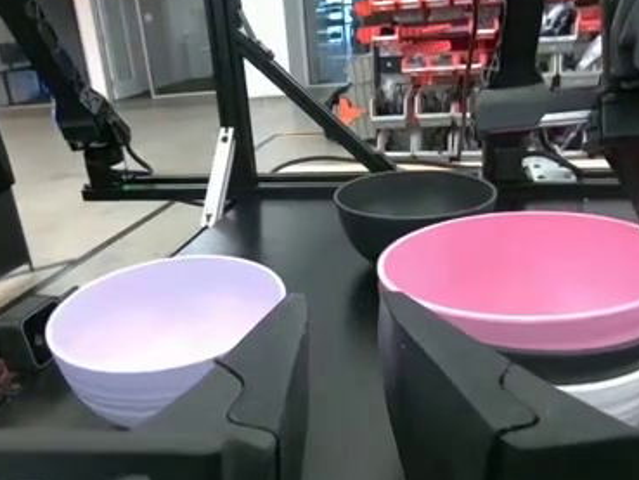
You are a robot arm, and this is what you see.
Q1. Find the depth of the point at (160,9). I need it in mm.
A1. I'd say 4404 mm.

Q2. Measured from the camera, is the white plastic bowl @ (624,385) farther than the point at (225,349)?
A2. No

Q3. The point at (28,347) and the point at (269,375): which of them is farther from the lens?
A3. Probably the point at (28,347).

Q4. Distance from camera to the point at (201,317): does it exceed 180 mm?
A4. Yes

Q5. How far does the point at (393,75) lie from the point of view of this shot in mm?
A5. I'd estimate 2525 mm.

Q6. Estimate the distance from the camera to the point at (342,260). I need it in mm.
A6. 584 mm, roughly.

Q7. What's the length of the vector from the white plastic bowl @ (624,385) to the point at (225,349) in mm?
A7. approx 258 mm

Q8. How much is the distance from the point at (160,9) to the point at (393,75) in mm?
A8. 2743 mm or so.

